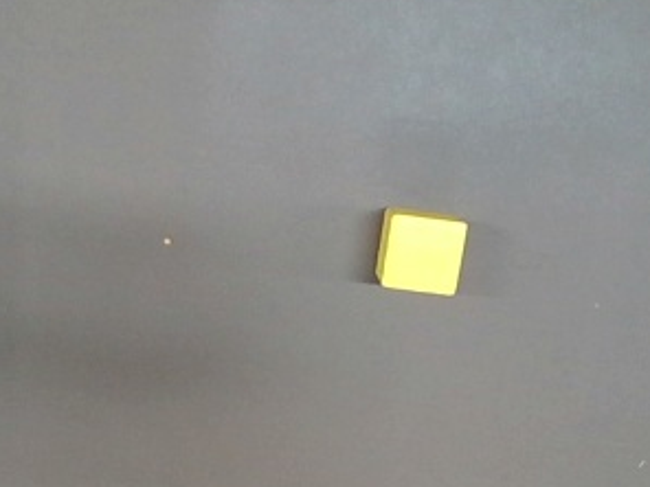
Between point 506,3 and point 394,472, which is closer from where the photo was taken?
point 506,3

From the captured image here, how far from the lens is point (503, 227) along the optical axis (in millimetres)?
609

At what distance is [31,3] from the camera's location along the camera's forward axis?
1.905 ft

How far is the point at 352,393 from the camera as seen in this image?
24.66 inches

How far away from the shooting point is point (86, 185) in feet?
1.968

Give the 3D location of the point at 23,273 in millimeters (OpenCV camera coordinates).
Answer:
(-221, 22, 608)

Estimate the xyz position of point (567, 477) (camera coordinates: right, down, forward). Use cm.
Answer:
(18.2, 17.6, 63.8)

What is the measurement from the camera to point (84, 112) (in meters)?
0.592

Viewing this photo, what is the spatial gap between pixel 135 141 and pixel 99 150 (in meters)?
0.026

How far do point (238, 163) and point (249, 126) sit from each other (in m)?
0.027

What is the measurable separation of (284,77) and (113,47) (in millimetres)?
119

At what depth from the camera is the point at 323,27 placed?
58.7 cm

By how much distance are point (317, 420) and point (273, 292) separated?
102mm

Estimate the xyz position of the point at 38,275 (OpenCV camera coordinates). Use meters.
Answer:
(-0.210, 0.023, 0.609)

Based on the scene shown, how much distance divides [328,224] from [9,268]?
23.4 cm

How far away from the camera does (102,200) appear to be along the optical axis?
1.974 feet

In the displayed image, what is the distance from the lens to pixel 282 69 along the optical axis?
0.590m

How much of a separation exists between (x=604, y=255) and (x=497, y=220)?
8.0 centimetres

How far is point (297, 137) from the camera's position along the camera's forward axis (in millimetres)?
597

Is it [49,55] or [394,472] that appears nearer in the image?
[49,55]
